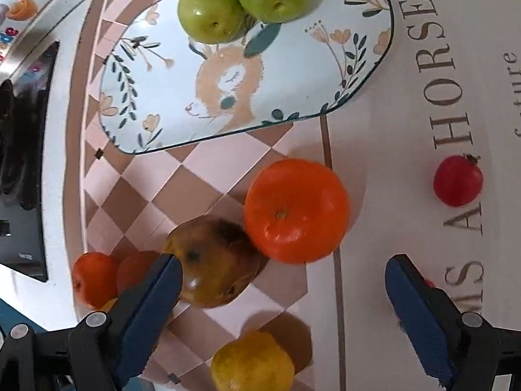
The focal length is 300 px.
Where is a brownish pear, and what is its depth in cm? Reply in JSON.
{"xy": [218, 258], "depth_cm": 16.7}
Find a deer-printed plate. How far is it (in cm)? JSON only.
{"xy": [170, 89], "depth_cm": 25.0}
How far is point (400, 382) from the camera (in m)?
0.170
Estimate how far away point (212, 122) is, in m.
0.219
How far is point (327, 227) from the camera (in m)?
0.159
